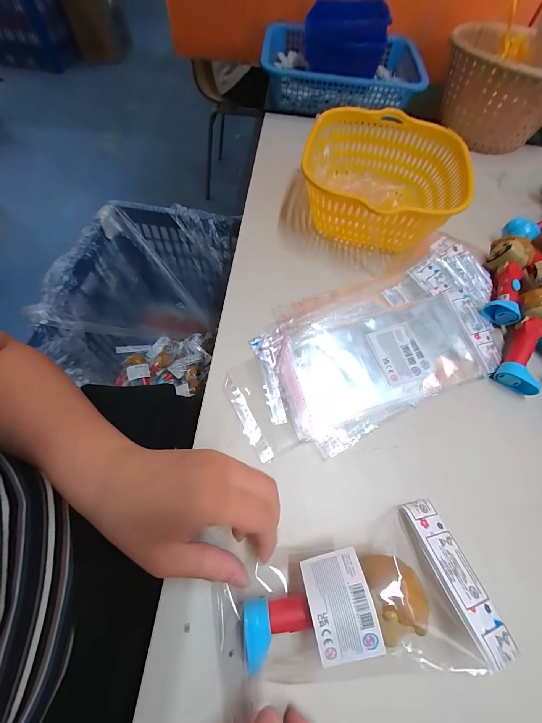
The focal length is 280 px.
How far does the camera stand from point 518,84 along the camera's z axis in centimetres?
42.4

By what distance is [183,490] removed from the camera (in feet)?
0.568

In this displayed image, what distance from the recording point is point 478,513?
0.831 feet

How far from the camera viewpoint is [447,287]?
1.099ft

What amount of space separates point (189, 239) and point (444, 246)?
75.7 cm

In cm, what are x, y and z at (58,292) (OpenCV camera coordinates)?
(-52.9, -17.2, 70.2)

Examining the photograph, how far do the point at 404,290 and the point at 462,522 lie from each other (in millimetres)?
239

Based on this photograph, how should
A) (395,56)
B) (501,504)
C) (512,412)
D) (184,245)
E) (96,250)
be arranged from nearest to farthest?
(501,504) < (512,412) < (395,56) < (96,250) < (184,245)

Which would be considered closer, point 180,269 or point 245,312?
point 245,312

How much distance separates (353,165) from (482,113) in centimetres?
25.9

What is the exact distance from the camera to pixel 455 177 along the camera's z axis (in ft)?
1.155

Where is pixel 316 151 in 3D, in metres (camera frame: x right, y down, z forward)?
(0.060, -0.280, 0.376)

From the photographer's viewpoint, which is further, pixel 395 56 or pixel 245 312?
pixel 395 56

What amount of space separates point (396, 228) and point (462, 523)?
30.7cm

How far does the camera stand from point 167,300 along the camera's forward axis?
101.4cm

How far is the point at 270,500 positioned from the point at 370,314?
0.223 m

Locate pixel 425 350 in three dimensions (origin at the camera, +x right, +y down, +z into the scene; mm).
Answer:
(164, -12, 299)

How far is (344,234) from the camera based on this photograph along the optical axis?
0.359 m

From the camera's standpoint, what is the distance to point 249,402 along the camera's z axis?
272mm

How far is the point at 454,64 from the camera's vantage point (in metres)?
0.469

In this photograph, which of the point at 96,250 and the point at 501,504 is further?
the point at 96,250

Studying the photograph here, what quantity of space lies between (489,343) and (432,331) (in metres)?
0.067

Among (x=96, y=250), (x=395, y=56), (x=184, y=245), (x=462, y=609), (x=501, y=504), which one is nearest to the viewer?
(x=462, y=609)
